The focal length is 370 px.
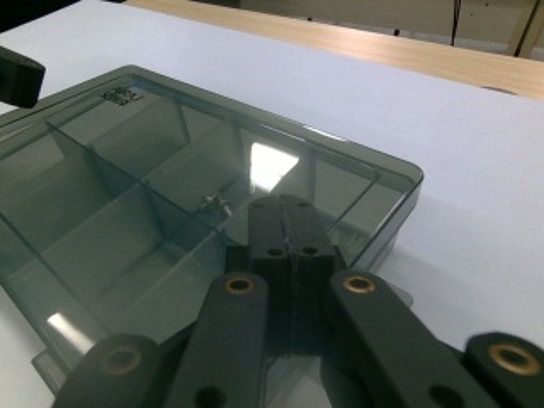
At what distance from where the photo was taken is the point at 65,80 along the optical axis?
337 mm

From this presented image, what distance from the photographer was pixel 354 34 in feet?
1.316

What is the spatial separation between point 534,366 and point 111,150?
19.6 cm

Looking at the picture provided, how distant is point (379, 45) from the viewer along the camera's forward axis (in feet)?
1.244

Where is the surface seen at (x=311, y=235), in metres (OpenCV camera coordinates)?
(0.009, 0.007, 0.084)

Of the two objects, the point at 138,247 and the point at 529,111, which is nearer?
the point at 138,247

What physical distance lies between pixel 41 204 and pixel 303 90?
0.197m

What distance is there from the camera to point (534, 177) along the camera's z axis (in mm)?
206

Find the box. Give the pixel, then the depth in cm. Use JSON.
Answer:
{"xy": [97, 196], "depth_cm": 19.9}

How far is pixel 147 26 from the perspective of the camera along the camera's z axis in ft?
1.358

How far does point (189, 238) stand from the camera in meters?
0.172

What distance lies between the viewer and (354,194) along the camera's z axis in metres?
0.159

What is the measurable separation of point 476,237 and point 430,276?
0.034 meters

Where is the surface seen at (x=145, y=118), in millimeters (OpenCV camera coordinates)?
(-74, -50, 209)

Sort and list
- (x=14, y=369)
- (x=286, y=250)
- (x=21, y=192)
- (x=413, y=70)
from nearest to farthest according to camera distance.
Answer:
(x=286, y=250), (x=14, y=369), (x=21, y=192), (x=413, y=70)

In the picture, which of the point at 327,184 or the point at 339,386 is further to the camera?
the point at 327,184

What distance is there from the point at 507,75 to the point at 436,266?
0.771 ft

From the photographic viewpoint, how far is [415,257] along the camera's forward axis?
17.6 centimetres
